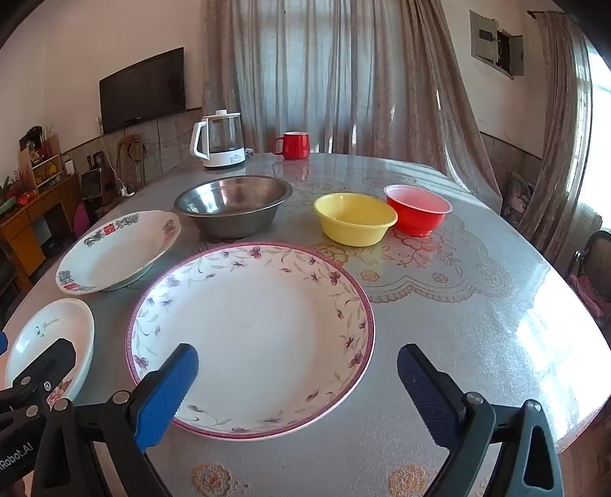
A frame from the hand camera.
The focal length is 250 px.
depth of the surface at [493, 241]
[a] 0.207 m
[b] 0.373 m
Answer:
b
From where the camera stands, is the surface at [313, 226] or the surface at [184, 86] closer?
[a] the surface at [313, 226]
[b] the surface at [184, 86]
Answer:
a
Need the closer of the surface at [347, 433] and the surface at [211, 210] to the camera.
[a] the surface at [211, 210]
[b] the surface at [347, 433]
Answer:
b
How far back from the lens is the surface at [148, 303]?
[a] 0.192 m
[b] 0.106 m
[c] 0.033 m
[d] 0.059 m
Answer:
a
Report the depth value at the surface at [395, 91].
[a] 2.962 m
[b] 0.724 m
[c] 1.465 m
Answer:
c
